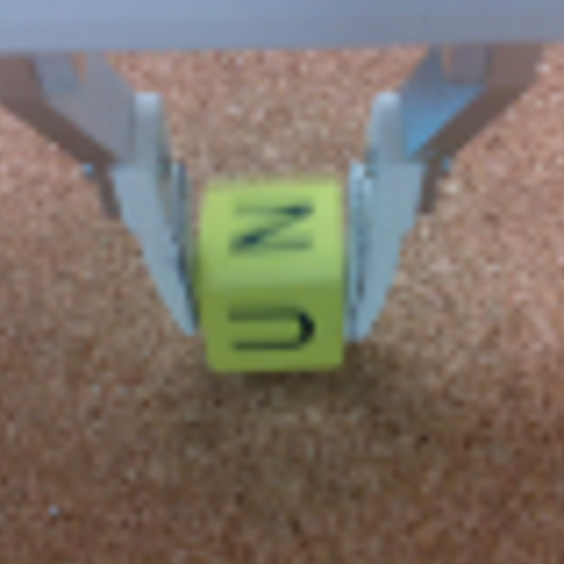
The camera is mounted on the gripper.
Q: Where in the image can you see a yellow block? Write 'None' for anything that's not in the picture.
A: (267, 282)
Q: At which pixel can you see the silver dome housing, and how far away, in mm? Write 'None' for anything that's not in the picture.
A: None
